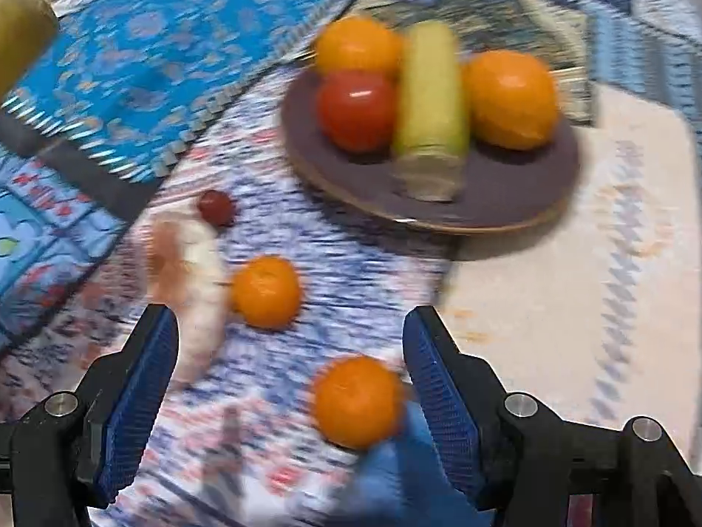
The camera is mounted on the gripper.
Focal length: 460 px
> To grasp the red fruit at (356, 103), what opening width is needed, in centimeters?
The span of the red fruit at (356, 103) from edge to edge is 4.3 cm.
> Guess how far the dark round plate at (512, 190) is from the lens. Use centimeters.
The dark round plate at (512, 190) has a depth from the camera of 23.2 cm.
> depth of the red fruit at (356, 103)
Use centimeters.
The camera sees the red fruit at (356, 103) at a depth of 23.6 cm.
